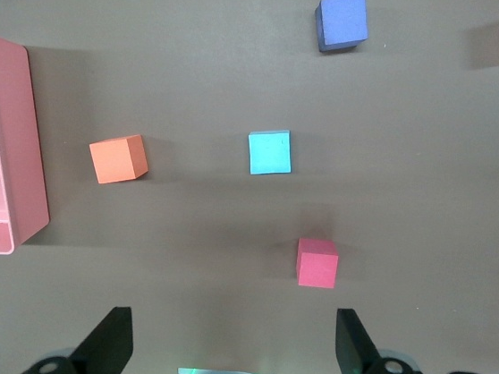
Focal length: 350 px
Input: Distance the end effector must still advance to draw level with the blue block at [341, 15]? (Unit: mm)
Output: Approximately 323 mm
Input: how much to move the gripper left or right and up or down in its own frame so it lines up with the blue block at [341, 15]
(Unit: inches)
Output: Right: 4.8 in and up: 10.4 in
